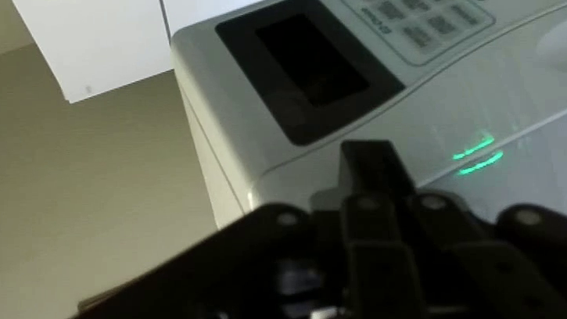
the point at (446,71) depth from viewpoint (centimetres): 22
distance camera to the point at (257,183) (centimetres): 19
viewer distance to the point at (553,63) (centimetres): 22
sensor-to-point at (488,147) distance (centimetres): 19
the point at (285,96) z-depth (centimetres): 22
